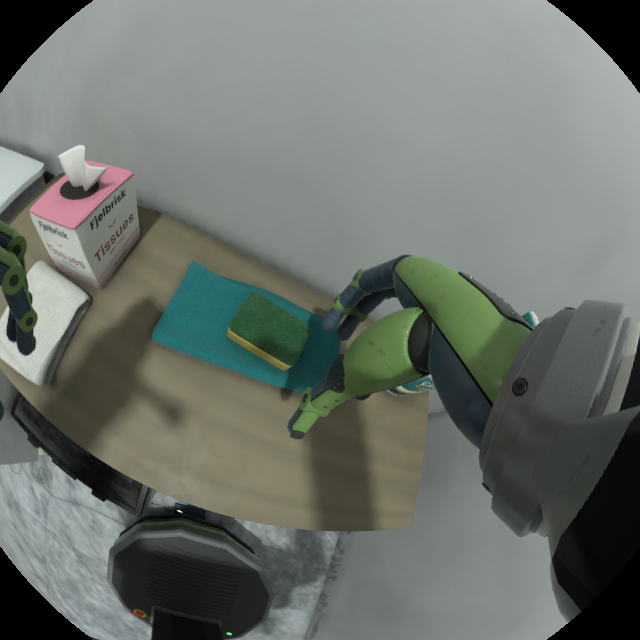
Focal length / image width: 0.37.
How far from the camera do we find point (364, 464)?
0.31 metres

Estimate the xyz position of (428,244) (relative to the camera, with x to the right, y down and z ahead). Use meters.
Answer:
(0.144, -0.100, 0.280)

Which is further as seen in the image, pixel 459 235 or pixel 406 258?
pixel 459 235

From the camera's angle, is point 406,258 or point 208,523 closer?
point 406,258

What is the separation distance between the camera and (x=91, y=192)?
0.15 meters

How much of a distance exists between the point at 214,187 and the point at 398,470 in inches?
20.87

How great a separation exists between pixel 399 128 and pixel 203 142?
0.774 feet

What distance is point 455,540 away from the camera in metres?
0.44

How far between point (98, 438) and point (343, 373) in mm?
297

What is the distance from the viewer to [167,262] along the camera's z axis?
297mm

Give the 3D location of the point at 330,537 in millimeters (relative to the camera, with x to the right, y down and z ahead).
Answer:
(53, 1106, 840)

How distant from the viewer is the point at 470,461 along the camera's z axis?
1.936 ft

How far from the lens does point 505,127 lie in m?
0.13

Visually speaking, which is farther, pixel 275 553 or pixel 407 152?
pixel 275 553

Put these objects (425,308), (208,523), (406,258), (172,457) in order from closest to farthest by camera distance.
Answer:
(425,308) → (406,258) → (172,457) → (208,523)

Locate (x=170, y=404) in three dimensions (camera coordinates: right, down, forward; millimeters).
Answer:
(-178, 101, 230)

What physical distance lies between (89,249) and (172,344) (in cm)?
16.0

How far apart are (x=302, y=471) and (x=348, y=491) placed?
83 mm

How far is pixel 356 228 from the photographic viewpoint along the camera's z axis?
0.29m

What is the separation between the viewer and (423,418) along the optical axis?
40.5cm

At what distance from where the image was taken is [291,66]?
0.440ft

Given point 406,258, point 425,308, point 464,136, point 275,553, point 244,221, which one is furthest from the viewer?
point 275,553

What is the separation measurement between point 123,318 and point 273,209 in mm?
252
